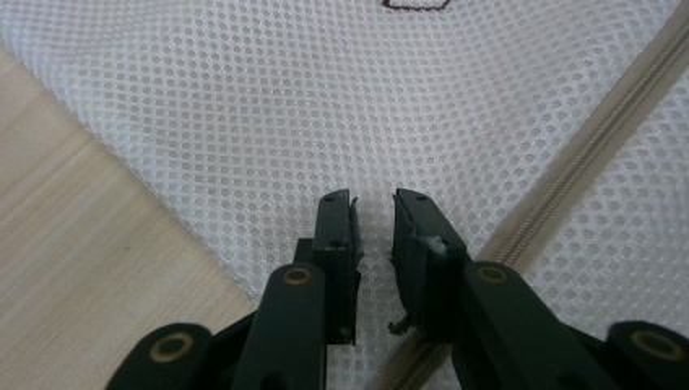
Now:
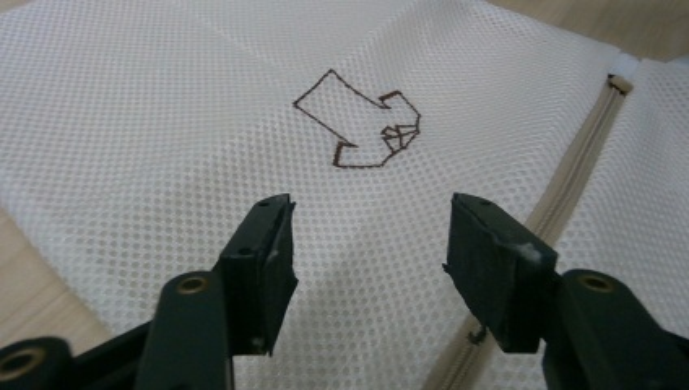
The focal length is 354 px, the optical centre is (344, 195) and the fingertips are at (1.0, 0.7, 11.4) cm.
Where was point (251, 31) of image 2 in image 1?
out of view
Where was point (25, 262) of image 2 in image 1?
[41, 110]
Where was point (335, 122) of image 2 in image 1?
out of view
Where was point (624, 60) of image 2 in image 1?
out of view
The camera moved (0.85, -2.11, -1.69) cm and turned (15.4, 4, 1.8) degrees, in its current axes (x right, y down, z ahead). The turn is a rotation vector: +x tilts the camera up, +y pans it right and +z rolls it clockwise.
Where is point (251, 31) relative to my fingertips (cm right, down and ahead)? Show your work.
Match in image 1: out of view, so can't triangulate
Depth ≈ 21.9 cm
Right of the camera = (x − centre x) × depth / focal length = (251 − 344) × 21.9 / 354 = -5.8 cm
Down from the camera = (y − centre y) × depth / focal length = (31 − 195) × 21.9 / 354 = -10.1 cm
From the fingertips = (right, down, depth) − fingertips = (-5.8, -10.1, 21.9) − (1.0, 0.7, 11.4) = (-6.8, -10.8, 10.5) cm
Would closing now pinch that exact spot? no
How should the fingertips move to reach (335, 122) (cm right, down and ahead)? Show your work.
Match in image 1: out of view, so can't triangulate
Depth ≈ 18.4 cm
Right of the camera = (x − centre x) × depth / focal length = (335 − 344) × 18.4 / 354 = -0.5 cm
Down from the camera = (y − centre y) × depth / focal length = (122 − 195) × 18.4 / 354 = -3.8 cm
From the fingertips = (right, down, depth) − fingertips = (-0.5, -3.8, 18.4) − (1.0, 0.7, 11.4) = (-1.5, -4.5, 7.0) cm
Would closing now pinch that exact spot? no
